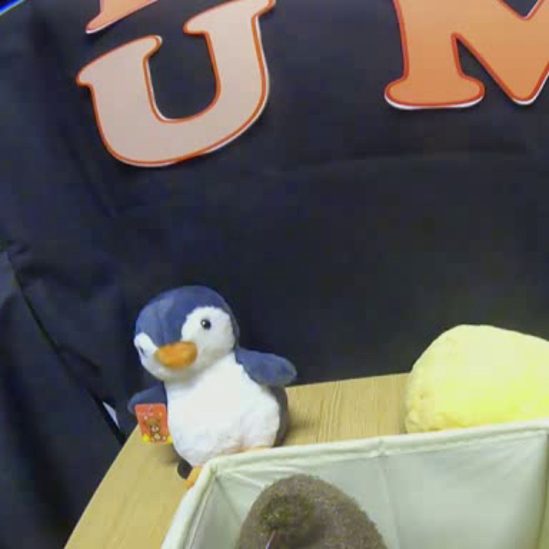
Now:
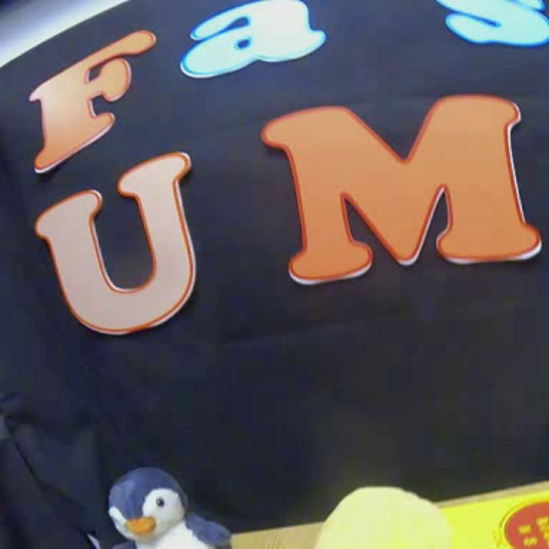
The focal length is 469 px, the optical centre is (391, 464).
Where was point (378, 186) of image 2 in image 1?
[494, 33]
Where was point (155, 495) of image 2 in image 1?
[199, 314]
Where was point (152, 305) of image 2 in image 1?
[209, 130]
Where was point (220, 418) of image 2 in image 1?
[280, 257]
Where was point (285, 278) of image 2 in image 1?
[379, 103]
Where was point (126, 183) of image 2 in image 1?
[194, 24]
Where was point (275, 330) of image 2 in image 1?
[360, 157]
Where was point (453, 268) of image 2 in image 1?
out of view
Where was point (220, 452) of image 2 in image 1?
[274, 299]
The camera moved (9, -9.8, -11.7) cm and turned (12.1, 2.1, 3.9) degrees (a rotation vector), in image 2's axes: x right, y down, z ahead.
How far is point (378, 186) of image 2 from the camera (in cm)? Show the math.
Match in image 1: (494, 33)
Lens distortion: too large to triangulate
Depth ≈ 52.9 cm
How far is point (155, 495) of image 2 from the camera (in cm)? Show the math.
Match in image 1: (199, 314)
Lens distortion: too large to triangulate
Depth ≈ 50.3 cm
